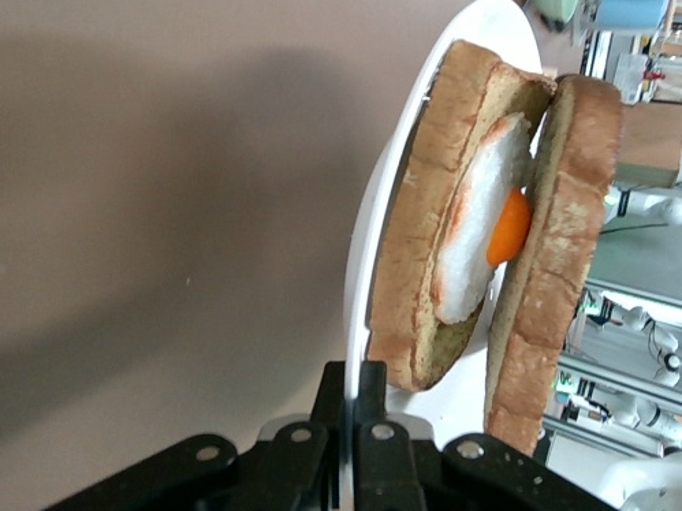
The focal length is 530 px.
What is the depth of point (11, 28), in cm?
16.5
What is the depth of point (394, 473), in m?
0.097
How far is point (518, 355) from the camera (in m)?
0.186
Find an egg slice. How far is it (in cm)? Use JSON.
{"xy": [496, 171], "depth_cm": 19.6}
